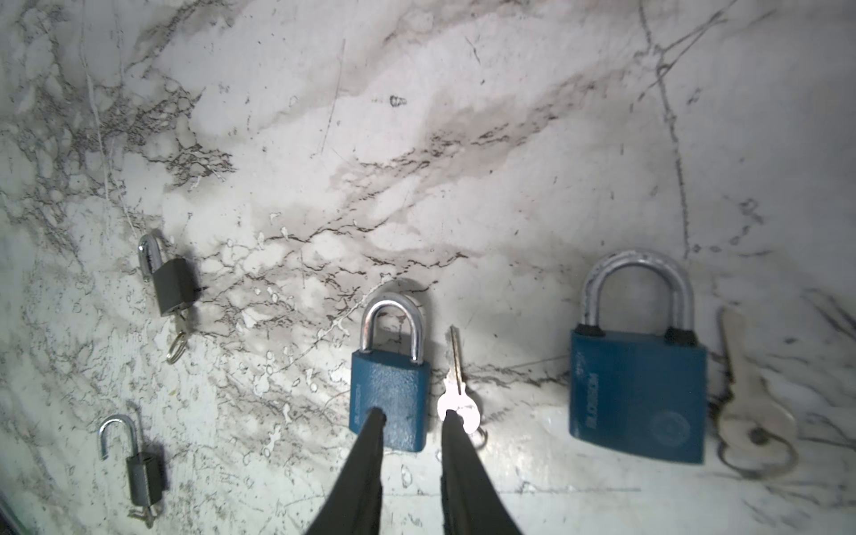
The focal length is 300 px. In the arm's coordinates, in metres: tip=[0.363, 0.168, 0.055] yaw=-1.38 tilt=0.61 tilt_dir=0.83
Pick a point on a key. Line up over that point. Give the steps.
Key: pixel (456, 398)
Going straight down, the gripper lands at: (448, 379)
Gap right in the image ~ 0.004 m
Gap up in the image ~ -0.007 m
Image right, in the arm's axes = (cos(yaw), sin(yaw)) = (cos(-1.38), sin(-1.38)) = (0.190, -0.982)
Image up, in the arm's axes = (-sin(yaw), cos(yaw)) = (0.982, 0.190)
Move = gap right * image right + gap up * image up = 0.004 * (0.190, -0.982) + (-0.007) * (0.982, 0.190) = (-0.006, -0.005) m
Target = tip + move = (0.363, 0.168) + (-0.006, -0.005) = (0.357, 0.163) m
Length of the move = sqrt((-0.006)**2 + (-0.005)**2) = 0.008 m
Lined up already (within 0.02 m)? 0.008 < 0.02, so yes
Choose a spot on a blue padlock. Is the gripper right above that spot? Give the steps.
Blue padlock: pixel (389, 398)
Going straight down, the gripper lands at: (448, 379)
Gap right in the image ~ -0.023 m
Gap up in the image ~ -0.006 m
Image right, in the arm's axes = (cos(yaw), sin(yaw)) = (cos(-1.38), sin(-1.38)) = (0.190, -0.982)
Image up, in the arm's axes = (-sin(yaw), cos(yaw)) = (0.982, 0.190)
Move = gap right * image right + gap up * image up = -0.023 * (0.190, -0.982) + (-0.006) * (0.982, 0.190) = (-0.010, 0.021) m
Target = tip + move = (0.363, 0.168) + (-0.010, 0.021) = (0.353, 0.189) m
Length of the move = sqrt((-0.010)**2 + 0.021**2) = 0.023 m
Lined up (within 0.02 m)? 0.023 >= 0.02, so no
